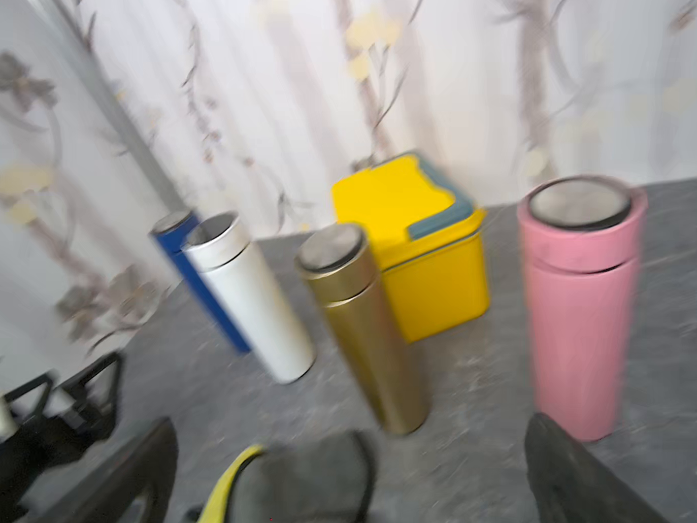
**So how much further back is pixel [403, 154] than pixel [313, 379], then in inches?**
Approximately 6.5 inches

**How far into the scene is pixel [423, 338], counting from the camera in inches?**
Approximately 17.8 inches

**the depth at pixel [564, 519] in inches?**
Approximately 3.2 inches

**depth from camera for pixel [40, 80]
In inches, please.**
Approximately 24.6 inches

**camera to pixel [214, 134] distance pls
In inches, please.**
Approximately 29.1 inches

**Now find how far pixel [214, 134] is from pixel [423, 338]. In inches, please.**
Approximately 23.7 inches

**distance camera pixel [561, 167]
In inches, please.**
Approximately 22.3 inches

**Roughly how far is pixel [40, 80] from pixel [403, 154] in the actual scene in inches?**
Approximately 27.5 inches

